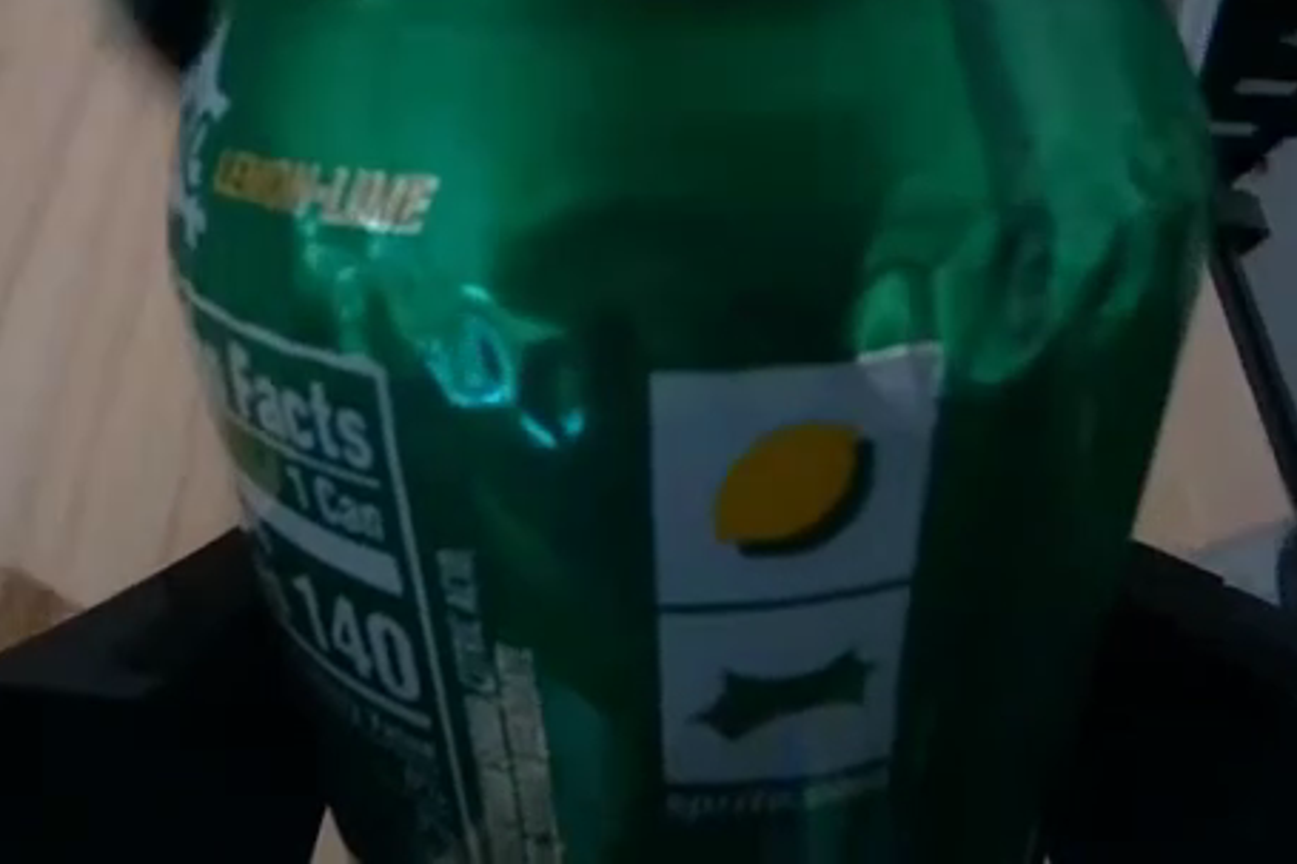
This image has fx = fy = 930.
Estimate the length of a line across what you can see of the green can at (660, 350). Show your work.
Actual size ≈ 6.3 cm
Opposite edges: (200, 350), (1178, 350)
Apparent size = 1178 − 200 = 978 px
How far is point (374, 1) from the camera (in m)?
0.051
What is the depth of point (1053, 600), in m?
0.061
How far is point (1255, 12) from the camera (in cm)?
59.7
